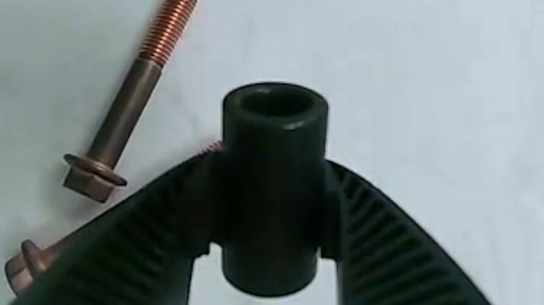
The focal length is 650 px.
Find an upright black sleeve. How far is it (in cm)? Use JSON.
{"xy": [275, 135], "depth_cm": 11.7}
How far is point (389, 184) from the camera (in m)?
0.216
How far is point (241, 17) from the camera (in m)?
0.224
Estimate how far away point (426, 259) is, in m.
0.102
